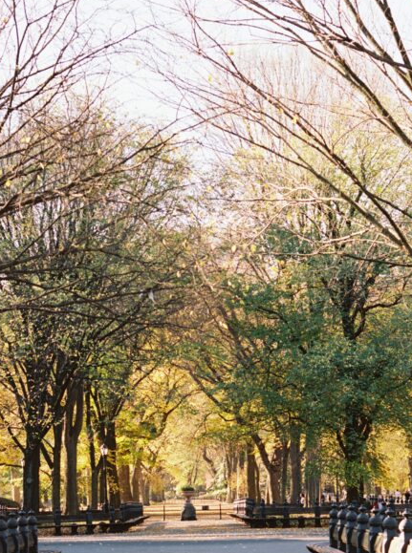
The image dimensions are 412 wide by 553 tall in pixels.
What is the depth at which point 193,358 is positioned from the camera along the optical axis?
45520 millimetres

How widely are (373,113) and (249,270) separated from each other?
29443mm

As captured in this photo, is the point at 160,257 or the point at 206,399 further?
the point at 206,399

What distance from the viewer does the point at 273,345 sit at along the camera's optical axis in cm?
4378

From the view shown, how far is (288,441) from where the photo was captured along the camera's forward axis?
45.9m

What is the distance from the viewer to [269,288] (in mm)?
42266

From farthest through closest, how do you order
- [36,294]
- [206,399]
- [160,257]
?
[206,399] → [160,257] → [36,294]

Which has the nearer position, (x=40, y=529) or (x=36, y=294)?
(x=36, y=294)

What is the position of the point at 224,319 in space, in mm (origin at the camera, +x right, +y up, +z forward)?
(668, -1585, 45067)

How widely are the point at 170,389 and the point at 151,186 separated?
22803mm

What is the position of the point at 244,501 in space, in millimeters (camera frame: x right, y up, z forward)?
(1745, -10262, 55369)

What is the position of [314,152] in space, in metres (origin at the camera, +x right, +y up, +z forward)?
(2.54, 2.93, 29.16)

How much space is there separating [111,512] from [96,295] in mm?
19659

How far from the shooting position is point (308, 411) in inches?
1632

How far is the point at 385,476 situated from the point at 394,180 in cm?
1513

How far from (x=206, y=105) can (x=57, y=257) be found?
8339mm

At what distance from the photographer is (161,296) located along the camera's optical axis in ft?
115

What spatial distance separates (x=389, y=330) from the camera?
4117cm

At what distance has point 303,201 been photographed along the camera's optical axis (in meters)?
14.4

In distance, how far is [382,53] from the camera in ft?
40.3

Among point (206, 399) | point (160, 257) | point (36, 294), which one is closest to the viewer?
point (36, 294)

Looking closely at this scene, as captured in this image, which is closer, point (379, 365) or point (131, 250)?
point (131, 250)

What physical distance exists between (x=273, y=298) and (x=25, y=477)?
10.5 meters
